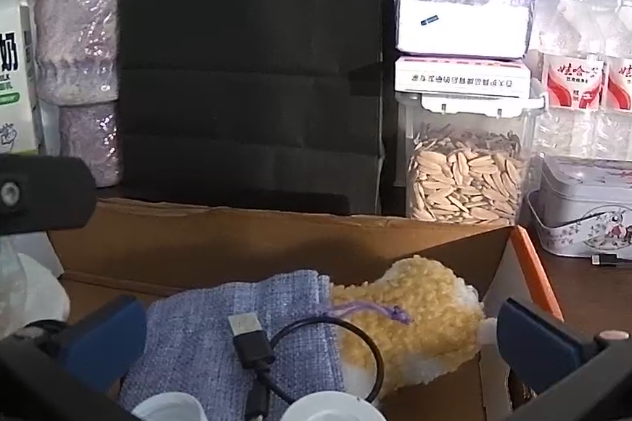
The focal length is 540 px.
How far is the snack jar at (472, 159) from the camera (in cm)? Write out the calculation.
Actual size ≈ 10.3 cm
Endpoints: (406, 159), (531, 159)
Size in pixels = 531 - 406 = 125 px
Depth = focal length × actual size / size in pixels = 540 × 10.3 / 125 = 44.5 cm
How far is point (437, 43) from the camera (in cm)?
38.4
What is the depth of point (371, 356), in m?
0.21
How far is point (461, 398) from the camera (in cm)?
25.6
